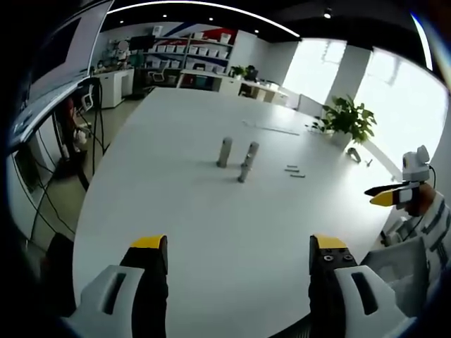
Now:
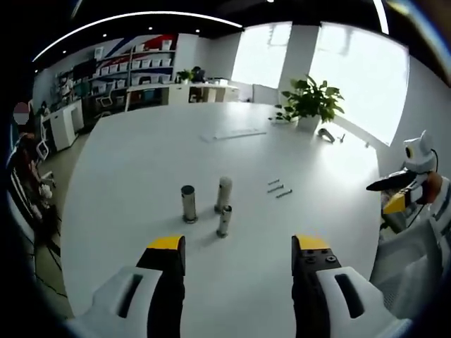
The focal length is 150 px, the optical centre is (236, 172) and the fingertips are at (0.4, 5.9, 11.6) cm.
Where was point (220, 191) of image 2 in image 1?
[249, 149]
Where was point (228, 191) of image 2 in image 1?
[255, 151]
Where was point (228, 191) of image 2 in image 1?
[255, 152]
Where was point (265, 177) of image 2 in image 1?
[286, 162]
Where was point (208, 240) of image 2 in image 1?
[230, 180]
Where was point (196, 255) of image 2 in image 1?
[218, 186]
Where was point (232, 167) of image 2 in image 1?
[263, 148]
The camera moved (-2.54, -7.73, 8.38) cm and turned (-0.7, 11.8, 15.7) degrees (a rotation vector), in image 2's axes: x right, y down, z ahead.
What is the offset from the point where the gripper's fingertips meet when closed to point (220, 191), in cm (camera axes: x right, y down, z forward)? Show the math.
Same point in image 1: (249, 149)
Lens distortion: small
Corrected for the turn = (249, 149) rotated by (0.7, -11.8, -15.7) degrees = (211, 149)
Shift in y = 149 - 191 = -42 px
Pixels from centre = 149 - 172 = -23 px
Depth = (focal length * move down - pixels from centre * move ahead) / shift = (150 * (-7.73) - (-23) * 8.38) / (-42) = (-1159.5 - (-192.74)) / (-42) = -966.76 / (-42) = 23.0 cm
Right of the camera = (x - centre x) * depth / focal length = (220 - 236) * 23.0 / 150 = -2.5 cm
Down from the camera = (y - centre y) * depth / focal length = (191 - 172) * 23.0 / 150 = 2.9 cm
From the fingertips = (right, down, depth) - fingertips = (-2.5, 2.9, 23.0) - (0.4, 5.9, 11.6) = (-2.9, -3.0, 11.4) cm
Would closing now pinch that exact spot? no
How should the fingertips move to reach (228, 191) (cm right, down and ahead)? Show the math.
Same point in image 1: (255, 151)
Lens distortion: small
Corrected for the turn = (255, 151) rotated by (0.7, -11.8, -15.7) degrees = (218, 149)
Shift in y = 149 - 191 = -42 px
Pixels from centre = 149 - 172 = -23 px
Depth = (focal length * move down - pixels from centre * move ahead) / shift = (150 * (-7.73) - (-23) * 8.38) / (-42) = (-1159.5 - (-192.74)) / (-42) = -966.76 / (-42) = 23.0 cm
Right of the camera: about -1.1 cm
Down from the camera: about 2.8 cm
From the fingertips = (right, down, depth) - fingertips = (-1.1, 2.8, 23.0) - (0.4, 5.9, 11.6) = (-1.5, -3.1, 11.4) cm
Would closing now pinch that exact spot? no
